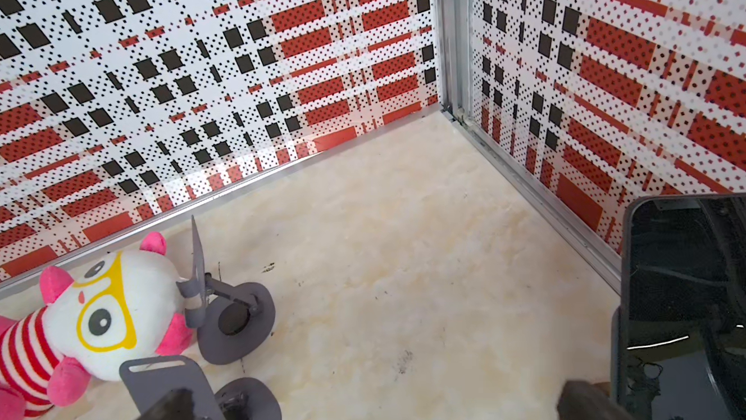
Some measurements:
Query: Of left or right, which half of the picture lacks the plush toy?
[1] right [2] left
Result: 1
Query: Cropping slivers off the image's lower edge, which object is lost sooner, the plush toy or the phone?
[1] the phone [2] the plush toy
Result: 2
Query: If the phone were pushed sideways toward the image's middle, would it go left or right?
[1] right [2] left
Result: 2
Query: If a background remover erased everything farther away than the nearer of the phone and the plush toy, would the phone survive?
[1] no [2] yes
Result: 2
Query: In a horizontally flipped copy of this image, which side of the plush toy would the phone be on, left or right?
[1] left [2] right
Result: 1
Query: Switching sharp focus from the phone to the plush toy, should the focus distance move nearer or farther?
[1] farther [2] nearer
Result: 1
